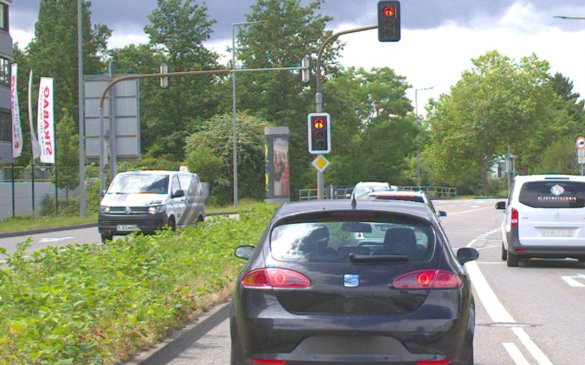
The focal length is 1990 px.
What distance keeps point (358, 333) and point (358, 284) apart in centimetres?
34

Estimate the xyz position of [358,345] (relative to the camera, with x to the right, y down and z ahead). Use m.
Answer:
(0.44, 1.07, 13.17)

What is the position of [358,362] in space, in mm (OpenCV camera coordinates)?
(430, 1176, 13066)

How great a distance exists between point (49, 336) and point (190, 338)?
4.58 meters

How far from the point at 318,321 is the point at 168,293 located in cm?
492

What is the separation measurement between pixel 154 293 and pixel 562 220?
2169cm

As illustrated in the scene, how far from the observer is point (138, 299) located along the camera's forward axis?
17.8 metres

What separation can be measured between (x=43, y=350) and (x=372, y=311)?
7.26ft

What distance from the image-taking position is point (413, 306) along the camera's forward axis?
13171 millimetres

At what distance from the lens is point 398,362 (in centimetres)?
1302

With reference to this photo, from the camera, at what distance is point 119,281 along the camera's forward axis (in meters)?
18.8

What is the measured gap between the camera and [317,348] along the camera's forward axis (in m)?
13.1

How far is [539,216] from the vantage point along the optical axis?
38626mm

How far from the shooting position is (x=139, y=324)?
1581cm

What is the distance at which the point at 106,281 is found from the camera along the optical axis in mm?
18741

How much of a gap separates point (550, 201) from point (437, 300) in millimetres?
25731

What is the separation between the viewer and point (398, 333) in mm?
13085

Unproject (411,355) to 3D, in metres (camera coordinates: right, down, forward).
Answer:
(0.78, 1.14, 13.17)
